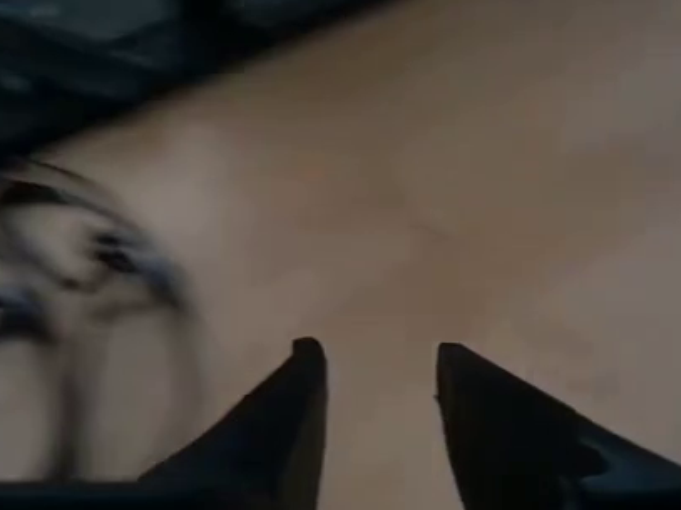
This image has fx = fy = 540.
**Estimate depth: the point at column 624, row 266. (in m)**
That's 0.221 m.

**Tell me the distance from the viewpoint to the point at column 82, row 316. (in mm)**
202 mm, roughly.

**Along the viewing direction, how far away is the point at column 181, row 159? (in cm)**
Its depth is about 24.0 cm.

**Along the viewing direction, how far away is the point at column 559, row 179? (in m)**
0.241 m.

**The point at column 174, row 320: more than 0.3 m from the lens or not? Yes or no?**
No

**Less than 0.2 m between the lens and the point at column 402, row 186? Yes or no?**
No

